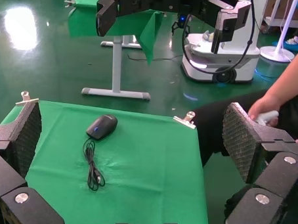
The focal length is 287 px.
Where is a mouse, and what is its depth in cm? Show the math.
Pixel: (102, 127)
Opposite edges: (91, 138), (114, 115)
Span in pixels = sqrt((114 - 91)^2 + (138 - 115)^2) = 33 px
Real span ≈ 9.8 cm
Distance = focal length * real span / span in pixels = 287 * 9.8 / 33 = 85.2 cm
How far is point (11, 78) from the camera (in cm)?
253.1
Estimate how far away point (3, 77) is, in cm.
253.7
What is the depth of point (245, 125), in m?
0.13
